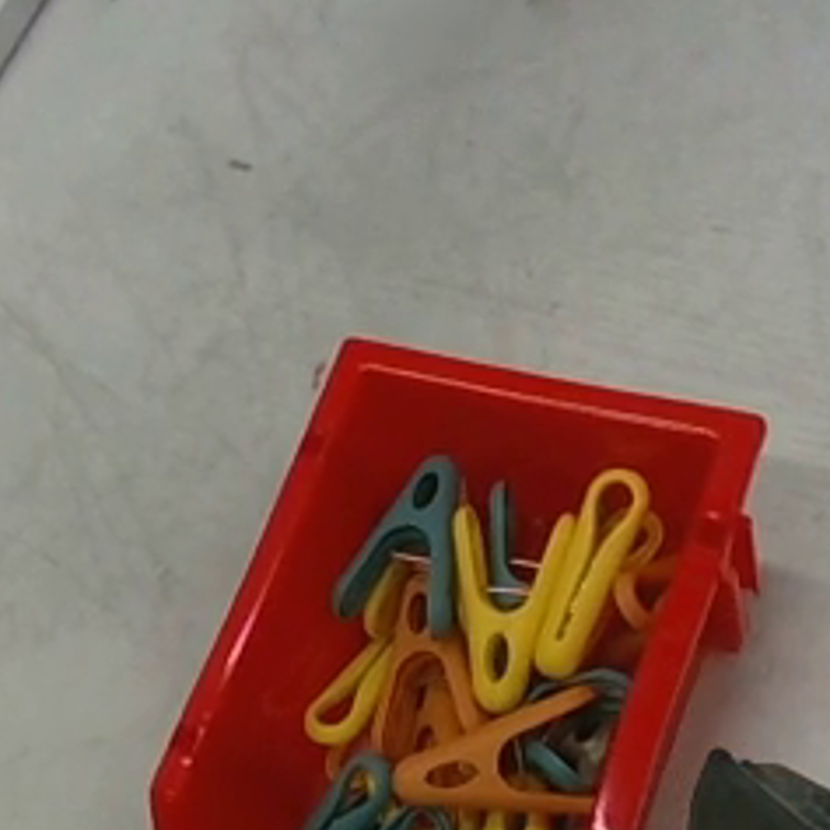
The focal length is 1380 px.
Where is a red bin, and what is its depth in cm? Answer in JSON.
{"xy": [246, 775], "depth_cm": 38.4}
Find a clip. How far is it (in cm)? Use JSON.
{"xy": [597, 551], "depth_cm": 37.5}
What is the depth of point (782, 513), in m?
0.41
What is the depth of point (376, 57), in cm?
53.3
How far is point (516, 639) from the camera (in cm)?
38.0
